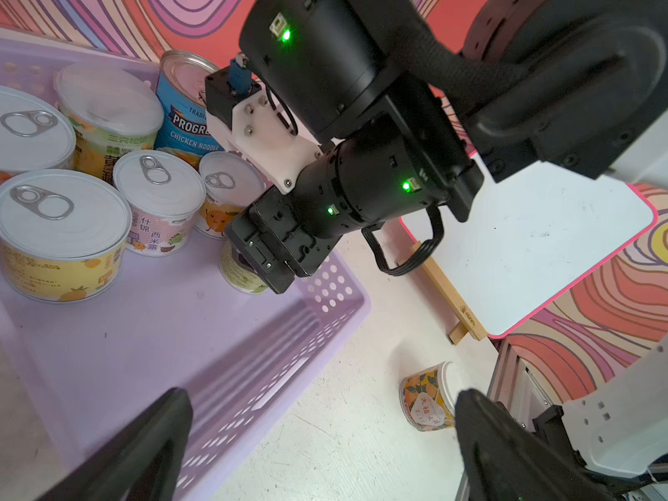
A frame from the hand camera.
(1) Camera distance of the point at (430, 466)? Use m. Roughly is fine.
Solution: 0.35 m.
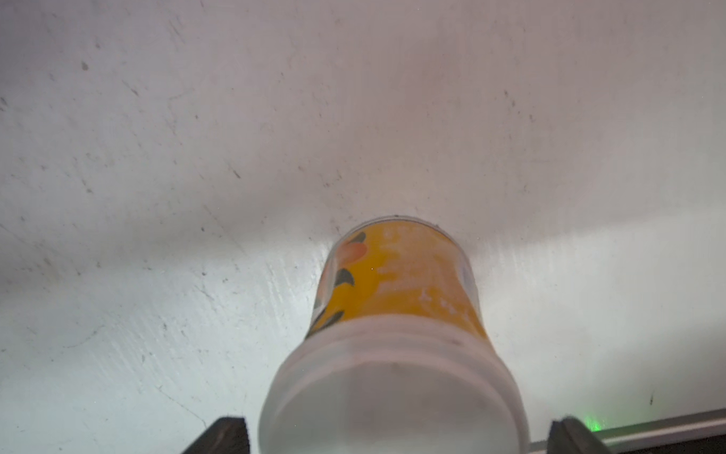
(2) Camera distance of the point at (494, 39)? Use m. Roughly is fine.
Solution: 0.12 m.
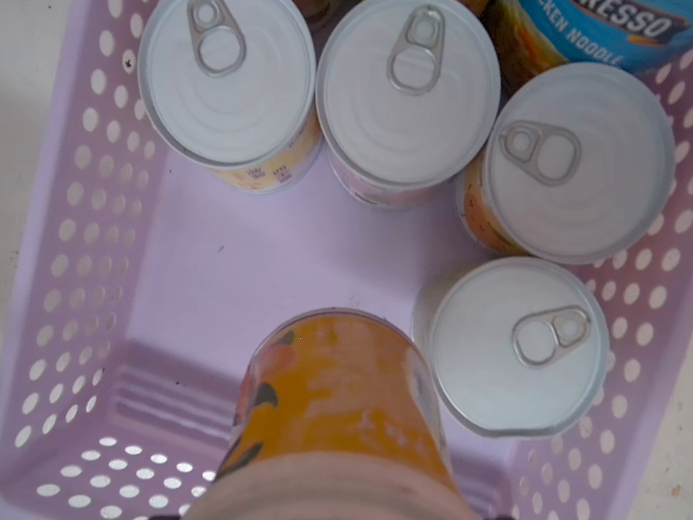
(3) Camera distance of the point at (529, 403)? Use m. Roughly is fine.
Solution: 0.18 m.
